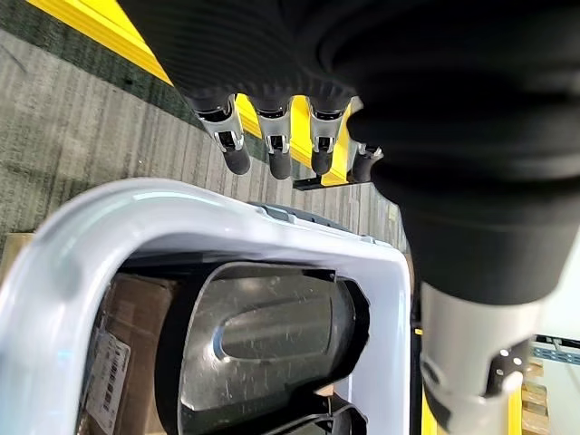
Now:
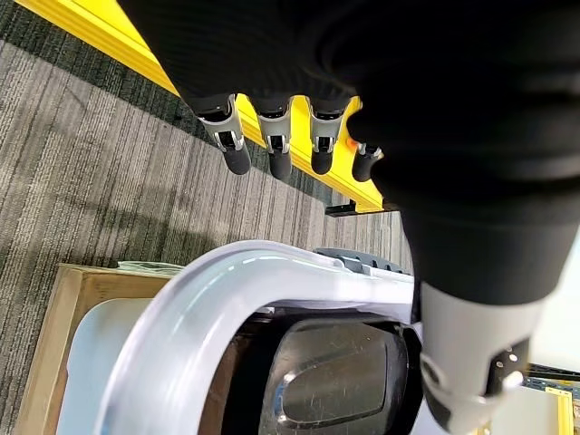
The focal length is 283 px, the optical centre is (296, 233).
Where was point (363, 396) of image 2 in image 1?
[306, 341]
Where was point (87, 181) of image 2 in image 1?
[31, 148]
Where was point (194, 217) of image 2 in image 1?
hidden
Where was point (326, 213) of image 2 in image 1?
[294, 186]
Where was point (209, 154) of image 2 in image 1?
[165, 122]
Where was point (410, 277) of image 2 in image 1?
[348, 231]
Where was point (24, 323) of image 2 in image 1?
out of view
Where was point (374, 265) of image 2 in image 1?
[311, 220]
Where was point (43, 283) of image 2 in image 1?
out of view
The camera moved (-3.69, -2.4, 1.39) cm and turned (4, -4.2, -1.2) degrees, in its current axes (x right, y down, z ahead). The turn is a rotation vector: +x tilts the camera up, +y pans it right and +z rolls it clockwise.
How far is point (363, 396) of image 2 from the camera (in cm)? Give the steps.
Same point in image 1: (306, 341)
Lens distortion: small
Without the rotation = (306, 341) rotated by (-4, 4.2, 1.2) degrees = (325, 365)
Shift in x = 325 - 363 = -38 px
Pixels from centre = 325 - 296 = 29 px
Depth = (focal length * move right - pixels from centre * move ahead) / shift = (283 * (-3.69) - 29 * 1.39) / (-38) = (-1044.27 - 40.31) / (-38) = -1084.58 / (-38) = 28.5 cm
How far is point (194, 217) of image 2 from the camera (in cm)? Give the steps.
Same point in image 1: hidden, so can't triangulate
Estimated depth ≈ 59.0 cm
